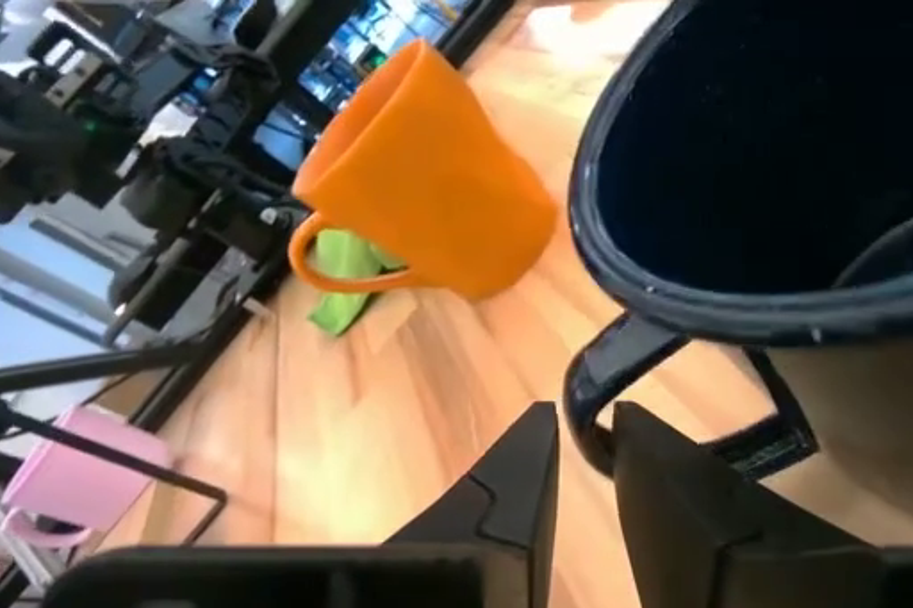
Which side would I find the orange mug seen at column 425, row 170 on relative to my fingers, left or right?
A: right
B: left
B
The black mug seen at column 899, row 197, relative to the gripper: left side or right side?
A: left
B: right
B
Question for the scene: gripper goes 20 mm ahead in its facing direction — is the black mug seen at column 899, row 197 still beyond it?
A: No
B: Yes
B
